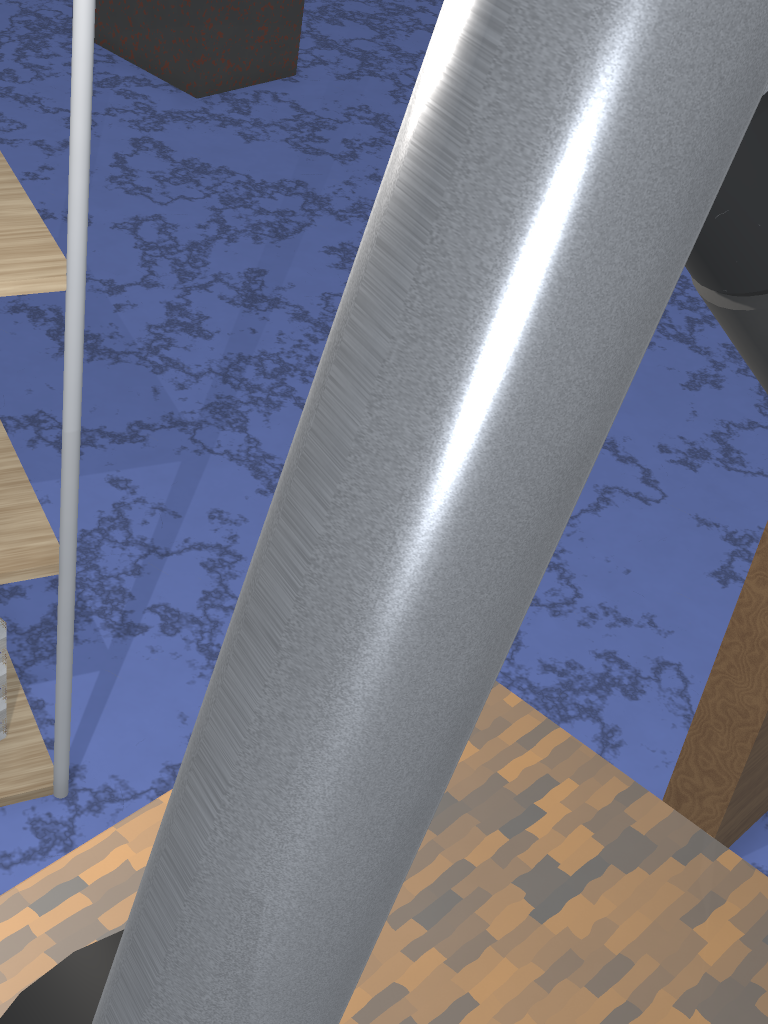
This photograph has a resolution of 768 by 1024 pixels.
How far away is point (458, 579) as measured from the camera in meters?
0.298

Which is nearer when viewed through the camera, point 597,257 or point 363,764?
point 597,257

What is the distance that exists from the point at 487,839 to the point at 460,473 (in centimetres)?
52.7

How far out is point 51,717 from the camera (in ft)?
5.702

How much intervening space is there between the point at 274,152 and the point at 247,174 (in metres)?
0.132

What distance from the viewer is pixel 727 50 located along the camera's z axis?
251mm

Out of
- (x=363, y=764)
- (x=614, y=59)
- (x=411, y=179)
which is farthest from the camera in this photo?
(x=363, y=764)

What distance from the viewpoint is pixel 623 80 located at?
0.822ft

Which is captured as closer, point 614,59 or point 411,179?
point 614,59

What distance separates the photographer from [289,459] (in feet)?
1.044

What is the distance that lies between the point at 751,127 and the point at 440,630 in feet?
0.526

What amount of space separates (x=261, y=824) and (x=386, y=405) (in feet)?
0.339

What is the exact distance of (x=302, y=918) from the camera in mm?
341

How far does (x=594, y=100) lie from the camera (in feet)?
0.828

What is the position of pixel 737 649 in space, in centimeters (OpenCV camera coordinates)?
(35.9, 14.0, 153.1)

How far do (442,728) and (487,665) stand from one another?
0.055 ft

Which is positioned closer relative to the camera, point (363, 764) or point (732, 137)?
point (732, 137)

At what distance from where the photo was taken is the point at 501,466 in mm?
286

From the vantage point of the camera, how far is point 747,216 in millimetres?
393

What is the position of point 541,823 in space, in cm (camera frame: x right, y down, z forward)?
(8.3, 16.4, 79.5)

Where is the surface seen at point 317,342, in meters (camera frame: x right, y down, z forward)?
(-0.111, -0.282, 2.504)

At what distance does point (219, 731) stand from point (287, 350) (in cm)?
216.0

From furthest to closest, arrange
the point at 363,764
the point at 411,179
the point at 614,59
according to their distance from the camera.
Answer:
the point at 363,764
the point at 411,179
the point at 614,59
